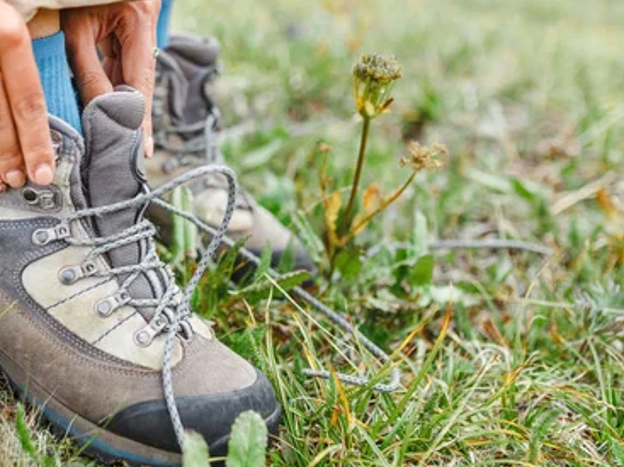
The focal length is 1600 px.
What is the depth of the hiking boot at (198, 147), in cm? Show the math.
Edges: (176, 33), (277, 266)
Physical span ≈ 18.7 cm
Span in pixels = √((277 - 176)² + (266 - 33)²) = 254 px
Distance = focal length × physical span / span in pixels = 1600 × 18.7 / 254 = 117.8 cm
